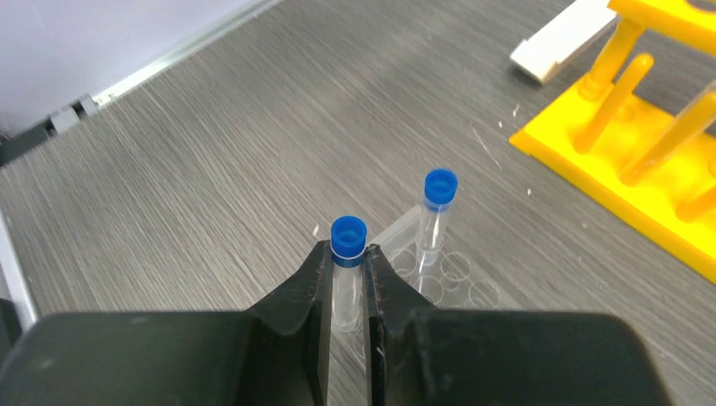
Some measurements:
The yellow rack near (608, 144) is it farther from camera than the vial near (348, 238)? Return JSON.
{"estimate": true}
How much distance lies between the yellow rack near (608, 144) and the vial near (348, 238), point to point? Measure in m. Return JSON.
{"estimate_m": 0.193}
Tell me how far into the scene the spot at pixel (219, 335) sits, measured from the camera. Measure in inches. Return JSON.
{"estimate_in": 1.3}
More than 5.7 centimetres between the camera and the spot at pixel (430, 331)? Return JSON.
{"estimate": false}
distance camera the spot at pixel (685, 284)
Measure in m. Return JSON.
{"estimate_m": 0.197}
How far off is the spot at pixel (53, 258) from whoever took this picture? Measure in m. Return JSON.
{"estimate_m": 0.249}
